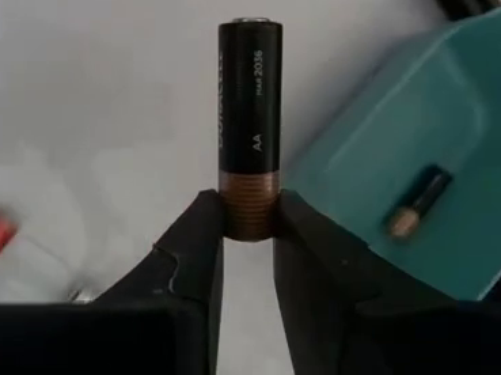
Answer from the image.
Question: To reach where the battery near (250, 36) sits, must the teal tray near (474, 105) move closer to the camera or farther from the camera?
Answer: closer

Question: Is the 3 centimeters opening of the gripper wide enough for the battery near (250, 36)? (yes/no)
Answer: Yes

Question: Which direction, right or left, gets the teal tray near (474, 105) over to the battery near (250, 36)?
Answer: left

